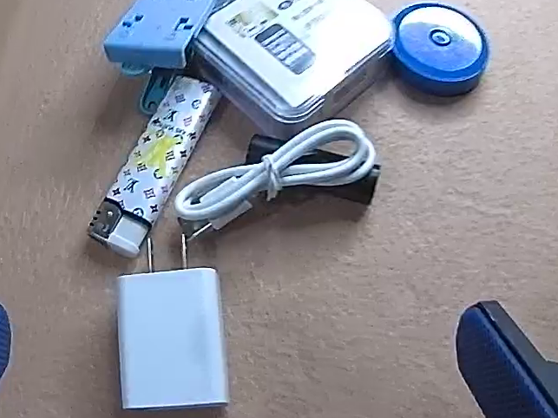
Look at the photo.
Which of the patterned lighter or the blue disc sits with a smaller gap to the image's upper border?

the blue disc

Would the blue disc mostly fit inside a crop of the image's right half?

yes

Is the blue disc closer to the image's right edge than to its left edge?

yes

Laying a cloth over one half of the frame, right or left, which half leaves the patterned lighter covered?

left

